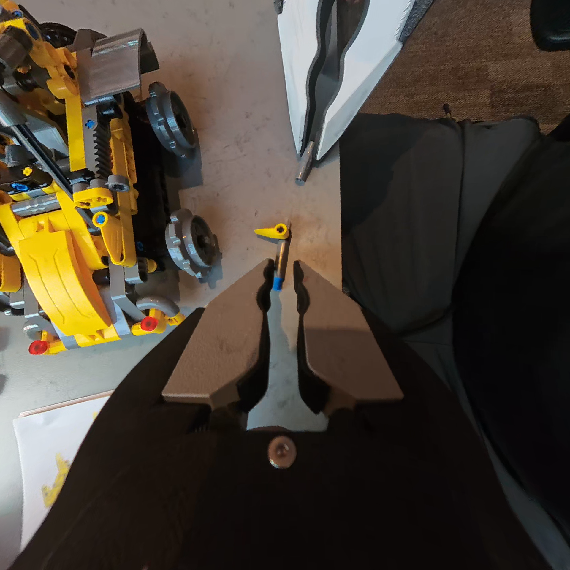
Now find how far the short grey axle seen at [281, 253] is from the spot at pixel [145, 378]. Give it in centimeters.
10.2 centimeters or so.

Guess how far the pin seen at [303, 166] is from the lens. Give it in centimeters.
The pin seen at [303, 166] sits about 15.3 centimeters away.

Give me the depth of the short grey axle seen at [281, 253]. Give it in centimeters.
The short grey axle seen at [281, 253] sits about 15.0 centimeters away.

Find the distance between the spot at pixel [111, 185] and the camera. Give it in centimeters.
10.0 centimeters.

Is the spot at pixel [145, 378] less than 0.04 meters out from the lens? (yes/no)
no

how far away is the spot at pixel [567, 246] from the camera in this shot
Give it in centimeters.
15.3 centimeters or so.

